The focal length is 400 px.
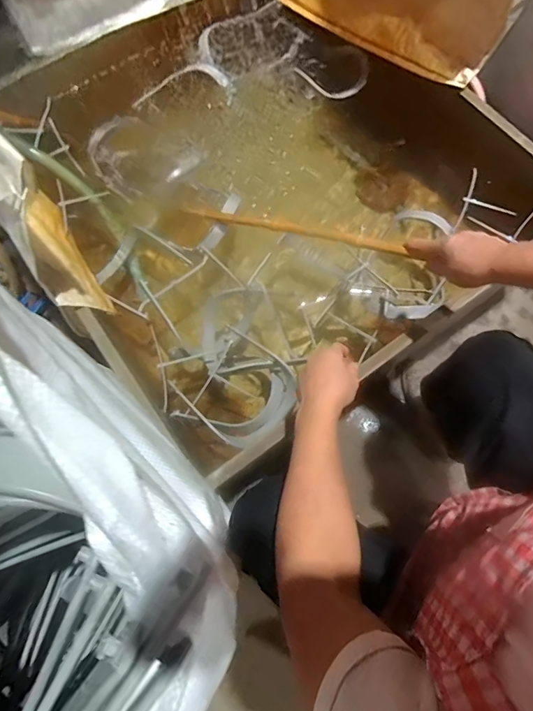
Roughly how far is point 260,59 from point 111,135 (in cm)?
36.7

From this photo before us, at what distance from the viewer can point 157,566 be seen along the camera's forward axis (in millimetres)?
167

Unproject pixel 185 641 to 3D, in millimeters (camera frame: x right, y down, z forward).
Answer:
(-36, 129, 172)

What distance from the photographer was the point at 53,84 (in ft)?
2.954

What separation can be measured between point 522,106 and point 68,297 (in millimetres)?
849

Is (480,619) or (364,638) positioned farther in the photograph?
(364,638)

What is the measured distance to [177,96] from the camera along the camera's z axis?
917 mm

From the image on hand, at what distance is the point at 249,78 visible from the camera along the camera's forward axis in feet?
3.060

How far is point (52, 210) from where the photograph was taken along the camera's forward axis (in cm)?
80.2

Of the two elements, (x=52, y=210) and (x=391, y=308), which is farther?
(x=52, y=210)

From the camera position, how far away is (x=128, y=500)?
0.166 meters

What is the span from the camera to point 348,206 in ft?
3.011

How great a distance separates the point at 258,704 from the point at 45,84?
125.7 centimetres

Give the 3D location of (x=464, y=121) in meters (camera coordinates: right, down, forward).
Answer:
(0.381, -0.442, 0.783)

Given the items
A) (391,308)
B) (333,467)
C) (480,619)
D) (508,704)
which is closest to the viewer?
(508,704)

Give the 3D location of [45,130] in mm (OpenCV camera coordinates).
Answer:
(-460, -466, 907)

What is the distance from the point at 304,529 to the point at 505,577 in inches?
6.12

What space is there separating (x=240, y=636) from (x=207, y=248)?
728 mm

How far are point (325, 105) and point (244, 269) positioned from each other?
1.245ft

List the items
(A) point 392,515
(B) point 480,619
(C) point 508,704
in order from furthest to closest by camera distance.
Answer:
(A) point 392,515 > (B) point 480,619 > (C) point 508,704

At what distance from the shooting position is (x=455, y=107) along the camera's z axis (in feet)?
2.582

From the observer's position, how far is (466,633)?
0.703ft

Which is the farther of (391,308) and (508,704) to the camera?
(391,308)
